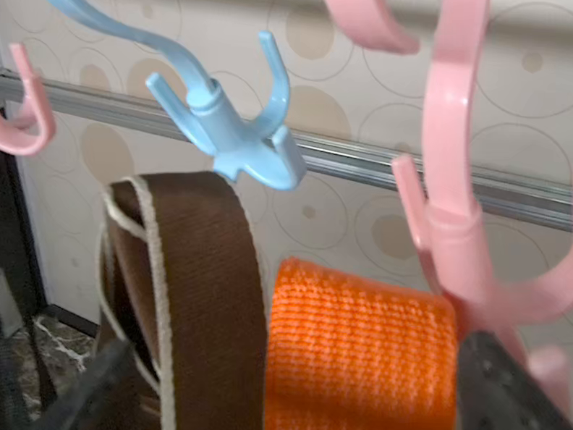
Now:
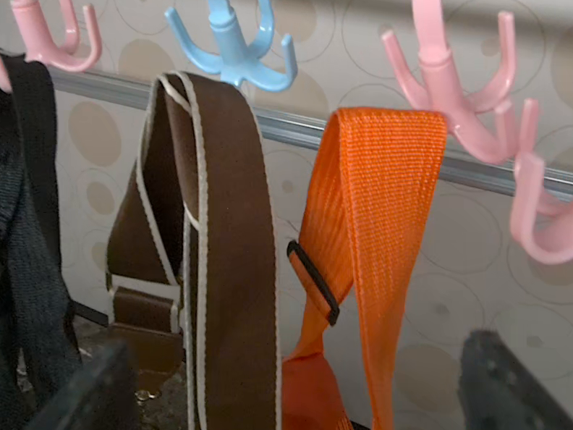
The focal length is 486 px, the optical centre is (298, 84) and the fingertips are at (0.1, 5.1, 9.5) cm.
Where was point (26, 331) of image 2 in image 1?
out of view
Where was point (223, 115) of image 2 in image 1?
[200, 230]
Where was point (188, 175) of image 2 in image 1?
[146, 318]
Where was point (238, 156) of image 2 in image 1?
[220, 284]
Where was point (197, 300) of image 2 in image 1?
out of view
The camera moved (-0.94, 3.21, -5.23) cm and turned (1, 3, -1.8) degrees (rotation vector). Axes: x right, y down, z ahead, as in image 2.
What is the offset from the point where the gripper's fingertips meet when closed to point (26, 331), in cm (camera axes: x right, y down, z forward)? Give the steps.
In image 1: out of view, so can't triangulate
Estimated depth ~ 25.7 cm
Right of the camera ~ -14.5 cm
Down from the camera ~ 12.2 cm
Offset = (right, down, depth) - fingertips = (-14.5, 12.2, 25.7) - (0.1, 5.1, 9.5) = (-14.6, 7.1, 16.2) cm
Between the fingers? no
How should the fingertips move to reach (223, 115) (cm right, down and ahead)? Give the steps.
In image 1: (200, 230)
Lens distortion: small
Corrected for the turn = (200, 230) rotated by (-1, -3, 1.8) degrees = (168, 238)
Parallax in y = 238 - 115 = 123 px
Pixels from centre = 238 - 84 = 154 px
Depth = (focal length * move down - pixels from centre * move ahead) / parallax = (486 * 3.21 - 154 * (-5.23)) / 123 = (1560.06 - (-805.42)) / 123 = 2365.48 / 123 = 19.2 cm
Right of the camera = (x - centre x) * depth / focal length = (223 - 298) * 19.2 / 486 = -3.0 cm
Down from the camera = (y - centre y) * depth / focal length = (115 - 84) * 19.2 / 486 = 1.2 cm
Offset = (right, down, depth) - fingertips = (-3.0, 1.2, 19.2) - (0.1, 5.1, 9.5) = (-3.1, -3.9, 9.7) cm
Between the fingers? no
